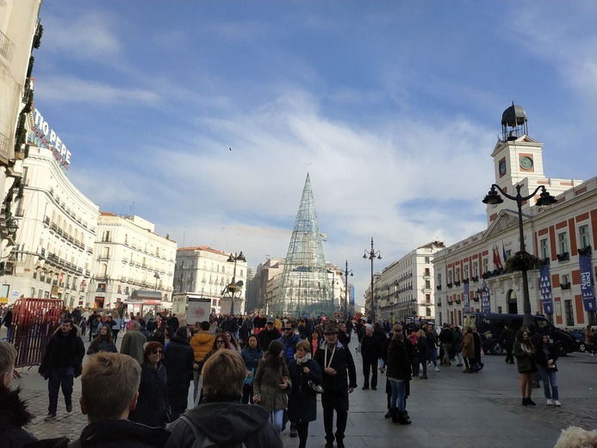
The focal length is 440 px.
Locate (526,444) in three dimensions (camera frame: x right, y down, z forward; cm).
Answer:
(331, 320, 632)

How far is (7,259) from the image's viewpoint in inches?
1296

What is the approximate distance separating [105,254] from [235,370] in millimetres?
63884

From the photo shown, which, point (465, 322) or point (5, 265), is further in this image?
point (5, 265)

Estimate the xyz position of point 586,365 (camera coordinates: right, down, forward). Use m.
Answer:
(11.76, 5.79, 17.84)

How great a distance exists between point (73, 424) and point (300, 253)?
41.1 m

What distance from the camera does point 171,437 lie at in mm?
2115

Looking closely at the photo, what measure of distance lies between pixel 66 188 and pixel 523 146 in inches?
1987

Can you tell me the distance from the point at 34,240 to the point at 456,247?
4516cm

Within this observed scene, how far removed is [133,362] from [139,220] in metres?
74.1

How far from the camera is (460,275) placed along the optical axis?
51906 millimetres

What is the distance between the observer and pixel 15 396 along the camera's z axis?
7.82 feet

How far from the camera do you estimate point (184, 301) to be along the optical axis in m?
41.8

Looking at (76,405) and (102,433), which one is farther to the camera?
(76,405)

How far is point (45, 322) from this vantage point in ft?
43.7

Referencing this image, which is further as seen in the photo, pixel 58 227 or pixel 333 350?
pixel 58 227

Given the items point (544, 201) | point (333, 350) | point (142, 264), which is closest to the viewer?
point (333, 350)

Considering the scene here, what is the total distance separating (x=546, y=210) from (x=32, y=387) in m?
36.9

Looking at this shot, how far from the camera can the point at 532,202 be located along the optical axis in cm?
4653

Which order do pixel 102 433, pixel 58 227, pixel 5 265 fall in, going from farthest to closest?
pixel 58 227 → pixel 5 265 → pixel 102 433

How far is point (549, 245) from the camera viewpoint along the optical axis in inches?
1399

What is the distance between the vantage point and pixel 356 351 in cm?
2308

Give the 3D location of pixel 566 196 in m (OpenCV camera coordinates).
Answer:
(20.63, -2.09, 33.62)
